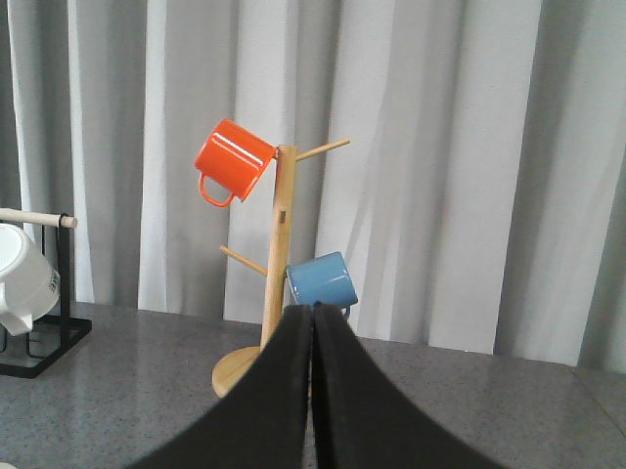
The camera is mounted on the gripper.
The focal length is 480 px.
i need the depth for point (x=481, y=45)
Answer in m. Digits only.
0.608
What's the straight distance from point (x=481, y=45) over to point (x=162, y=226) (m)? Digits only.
0.504
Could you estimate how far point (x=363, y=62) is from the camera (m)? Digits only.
0.631
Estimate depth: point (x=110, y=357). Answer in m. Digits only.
0.620
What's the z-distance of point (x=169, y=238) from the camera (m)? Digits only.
0.728
